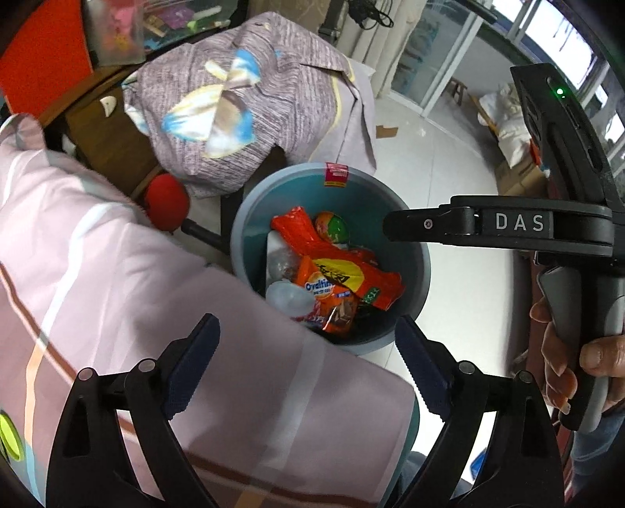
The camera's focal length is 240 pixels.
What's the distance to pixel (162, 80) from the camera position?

228 millimetres

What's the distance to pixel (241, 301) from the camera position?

156 millimetres

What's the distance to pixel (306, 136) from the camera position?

303 millimetres

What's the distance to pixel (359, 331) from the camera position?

267 millimetres

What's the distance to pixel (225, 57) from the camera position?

260 millimetres

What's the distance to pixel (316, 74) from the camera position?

319 millimetres

